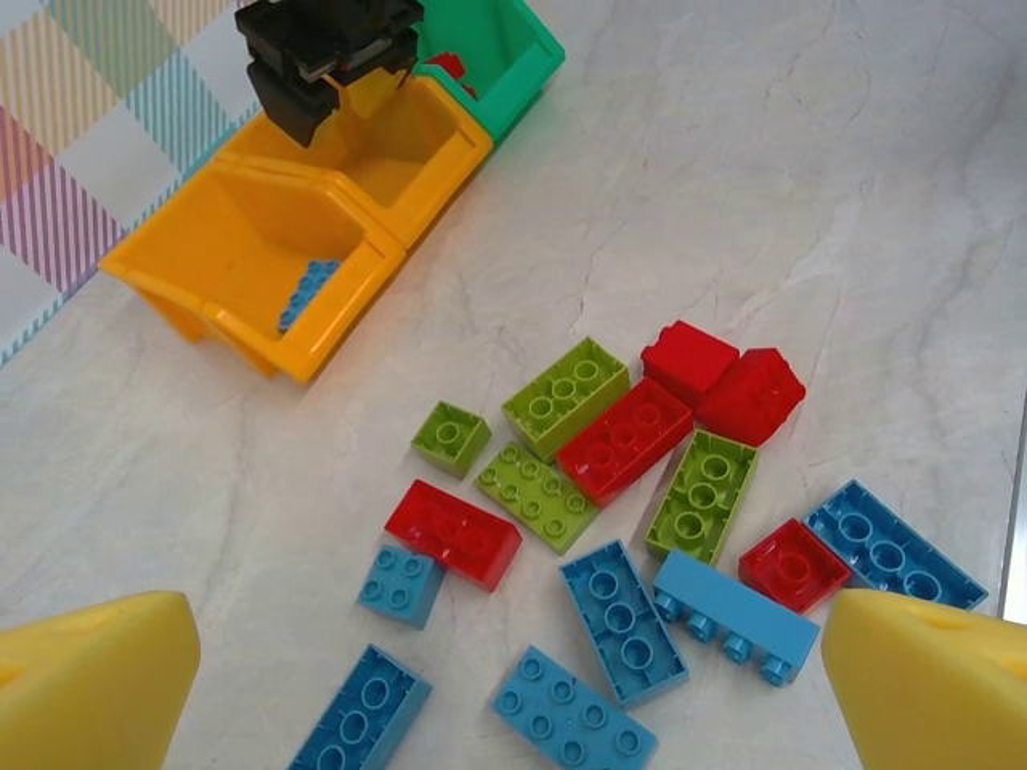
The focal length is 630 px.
Q1. Quick check: the blue lego near x=636, y=650 wider than 2 in?
A1. Nope.

Q2. Straight-line distance, the blue brick near x=761, y=632 to the blue lego near x=636, y=650?
A2. 2 in.

